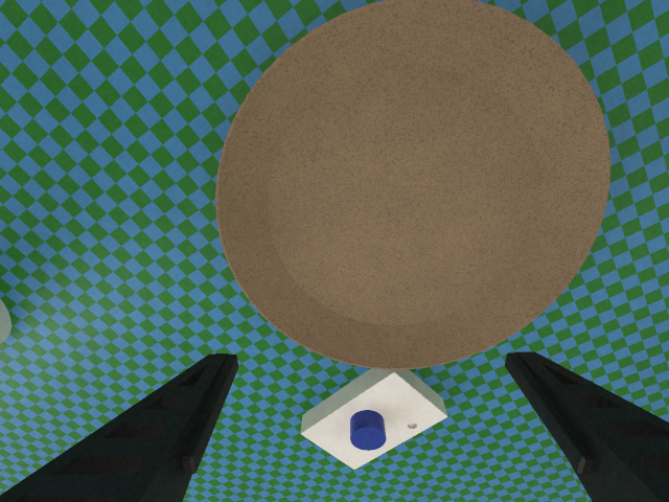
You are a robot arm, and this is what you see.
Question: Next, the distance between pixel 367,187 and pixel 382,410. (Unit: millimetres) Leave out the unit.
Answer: 206

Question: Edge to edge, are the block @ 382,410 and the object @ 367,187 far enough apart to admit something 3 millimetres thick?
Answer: Yes

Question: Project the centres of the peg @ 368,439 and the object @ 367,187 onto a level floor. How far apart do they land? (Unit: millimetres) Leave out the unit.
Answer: 198

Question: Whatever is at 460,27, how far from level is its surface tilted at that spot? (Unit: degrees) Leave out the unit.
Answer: 35

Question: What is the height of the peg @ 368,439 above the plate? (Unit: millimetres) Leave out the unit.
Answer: 17

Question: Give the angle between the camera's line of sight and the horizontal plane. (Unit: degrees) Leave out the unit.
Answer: 64

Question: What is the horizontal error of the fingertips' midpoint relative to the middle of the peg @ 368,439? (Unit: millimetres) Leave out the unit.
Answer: 222

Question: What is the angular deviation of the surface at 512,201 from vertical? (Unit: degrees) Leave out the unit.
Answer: 90

